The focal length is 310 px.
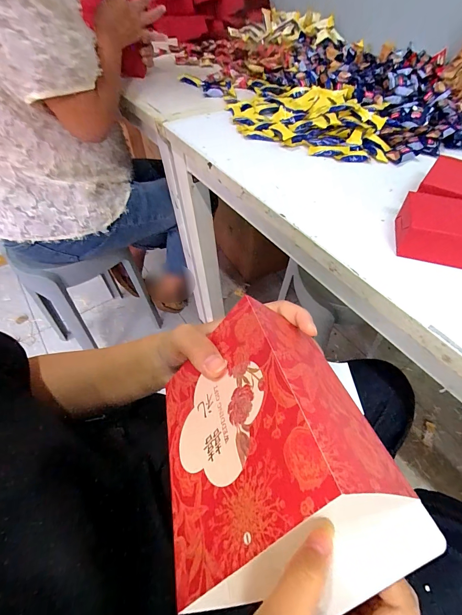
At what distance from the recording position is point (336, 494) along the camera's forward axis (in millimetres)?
111

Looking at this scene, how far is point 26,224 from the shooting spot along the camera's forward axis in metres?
0.648

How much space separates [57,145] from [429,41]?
1.426 metres

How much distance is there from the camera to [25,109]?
1.810 ft

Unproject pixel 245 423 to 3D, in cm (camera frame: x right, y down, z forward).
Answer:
(0.9, 6.0, 16.1)

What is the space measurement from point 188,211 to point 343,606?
2.438ft

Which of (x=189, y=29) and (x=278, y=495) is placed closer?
(x=278, y=495)

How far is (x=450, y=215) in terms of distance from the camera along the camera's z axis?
0.332m

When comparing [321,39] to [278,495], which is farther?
[321,39]

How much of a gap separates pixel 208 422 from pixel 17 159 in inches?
25.08

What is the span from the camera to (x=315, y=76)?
2.172ft

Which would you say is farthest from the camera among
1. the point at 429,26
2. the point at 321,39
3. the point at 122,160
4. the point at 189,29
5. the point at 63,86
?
the point at 429,26

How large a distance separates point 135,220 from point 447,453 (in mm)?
1072

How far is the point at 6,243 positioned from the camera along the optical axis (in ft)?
2.313

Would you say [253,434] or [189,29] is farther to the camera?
[189,29]

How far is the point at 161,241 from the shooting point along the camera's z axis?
3.549ft

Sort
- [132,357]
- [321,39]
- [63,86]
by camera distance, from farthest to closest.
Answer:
[321,39] → [63,86] → [132,357]

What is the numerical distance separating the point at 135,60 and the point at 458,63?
2.355ft

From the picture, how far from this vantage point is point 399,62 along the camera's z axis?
2.248 feet

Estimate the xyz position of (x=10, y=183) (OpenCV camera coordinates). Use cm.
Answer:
(-40.8, -23.2, 61.0)

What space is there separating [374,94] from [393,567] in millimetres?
718

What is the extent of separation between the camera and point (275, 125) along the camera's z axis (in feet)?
1.840

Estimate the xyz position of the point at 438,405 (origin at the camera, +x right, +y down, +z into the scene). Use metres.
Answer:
(0.687, 0.324, 0.960)
